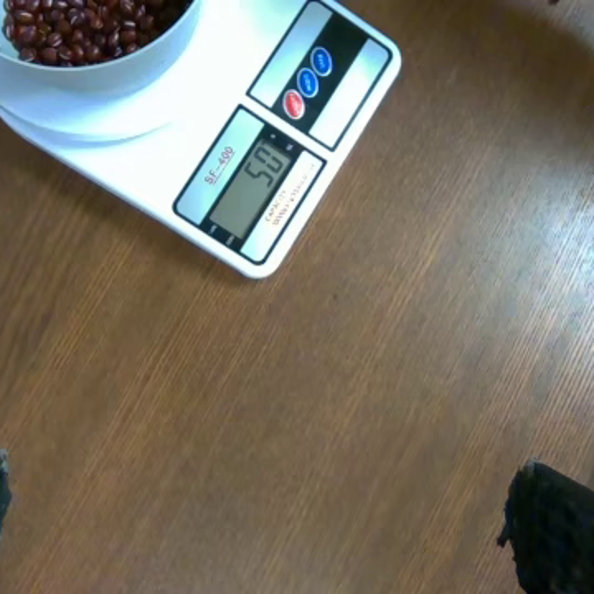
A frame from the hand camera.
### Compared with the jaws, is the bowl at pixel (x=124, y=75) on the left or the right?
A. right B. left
B.

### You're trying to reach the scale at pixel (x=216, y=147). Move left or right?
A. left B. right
A.

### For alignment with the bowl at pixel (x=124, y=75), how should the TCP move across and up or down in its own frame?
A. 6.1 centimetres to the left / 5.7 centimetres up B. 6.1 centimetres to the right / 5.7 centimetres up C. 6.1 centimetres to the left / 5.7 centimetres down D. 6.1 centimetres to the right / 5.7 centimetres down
A.

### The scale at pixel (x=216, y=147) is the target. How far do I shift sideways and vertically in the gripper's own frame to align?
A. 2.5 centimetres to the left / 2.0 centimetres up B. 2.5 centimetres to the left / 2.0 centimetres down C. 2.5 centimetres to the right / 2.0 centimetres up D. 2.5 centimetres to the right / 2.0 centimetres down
A.

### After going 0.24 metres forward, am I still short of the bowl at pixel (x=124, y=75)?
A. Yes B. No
B.

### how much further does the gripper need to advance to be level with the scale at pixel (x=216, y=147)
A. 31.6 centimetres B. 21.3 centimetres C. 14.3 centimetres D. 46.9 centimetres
B.

